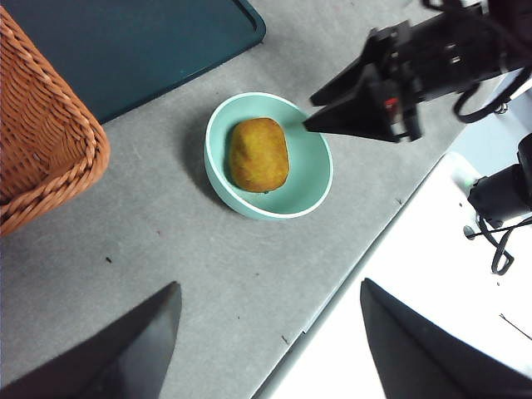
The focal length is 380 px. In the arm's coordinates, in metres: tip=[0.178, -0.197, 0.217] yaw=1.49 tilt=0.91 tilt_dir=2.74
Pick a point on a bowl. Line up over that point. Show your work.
Bowl: at (311, 186)
Where the gripper would land: (176, 353)
Gap right in the image ≈ 0.103 m
Gap up in the image ≈ 0.145 m
Image right, in the arm's axes = (cos(yaw), sin(yaw)) = (cos(1.49), sin(1.49)) = (0.081, 0.997)
Image up, in the arm's axes = (-sin(yaw), cos(yaw)) = (-0.997, 0.081)
Move = gap right × image right + gap up × image up = 0.103 × (0.081, 0.997) + 0.145 × (-0.997, 0.081) = (-0.136, 0.114) m
Goal = tip + move = (0.178, -0.197) + (-0.136, 0.114) = (0.042, -0.083) m
Length of the move = √((-0.136)² + 0.114²) = 0.177 m
Already lined up (within 0.02 m)? 0.177 ≥ 0.02, so no
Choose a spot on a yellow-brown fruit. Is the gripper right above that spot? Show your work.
Yellow-brown fruit: at (258, 155)
Where the gripper would land: (176, 353)
Gap right in the image ≈ 0.045 m
Gap up in the image ≈ 0.156 m
Image right, in the arm's axes = (cos(yaw), sin(yaw)) = (cos(1.49), sin(1.49)) = (0.081, 0.997)
Image up, in the arm's axes = (-sin(yaw), cos(yaw)) = (-0.997, 0.081)
Move = gap right × image right + gap up × image up = 0.045 × (0.081, 0.997) + 0.156 × (-0.997, 0.081) = (-0.152, 0.058) m
Goal = tip + move = (0.178, -0.197) + (-0.152, 0.058) = (0.026, -0.139) m
Length of the move = √((-0.152)² + 0.058²) = 0.163 m
Lined up (within 0.02 m)? 0.163 ≥ 0.02, so no
